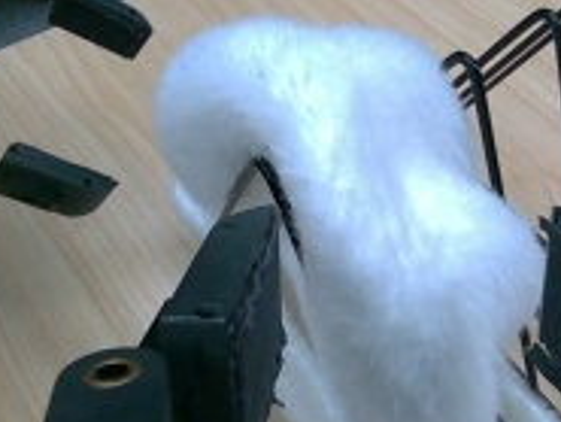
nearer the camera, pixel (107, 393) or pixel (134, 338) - pixel (107, 393)
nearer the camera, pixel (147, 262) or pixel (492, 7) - pixel (147, 262)
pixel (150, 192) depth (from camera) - 38.2 cm
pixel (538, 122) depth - 38.9 cm
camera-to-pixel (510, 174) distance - 36.7 cm
